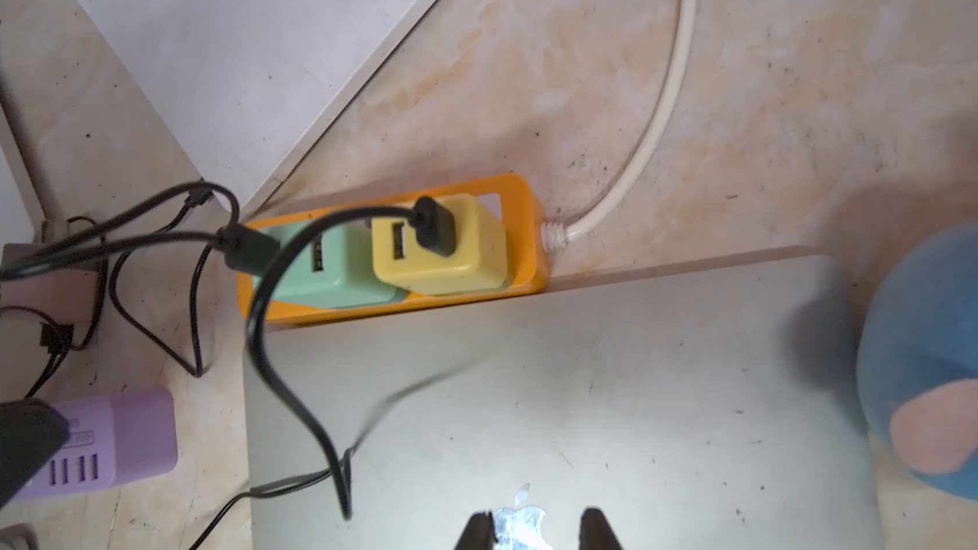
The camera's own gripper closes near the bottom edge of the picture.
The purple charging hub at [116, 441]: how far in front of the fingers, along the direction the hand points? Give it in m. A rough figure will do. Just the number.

0.10

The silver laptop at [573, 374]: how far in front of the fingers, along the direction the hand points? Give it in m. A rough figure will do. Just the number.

0.09

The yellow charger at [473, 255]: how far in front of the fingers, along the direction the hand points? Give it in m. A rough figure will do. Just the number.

0.06

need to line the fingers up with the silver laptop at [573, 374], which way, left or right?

right

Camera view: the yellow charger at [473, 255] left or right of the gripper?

left

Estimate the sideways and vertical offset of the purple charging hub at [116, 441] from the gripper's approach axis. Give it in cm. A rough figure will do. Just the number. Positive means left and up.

(+23, -6)

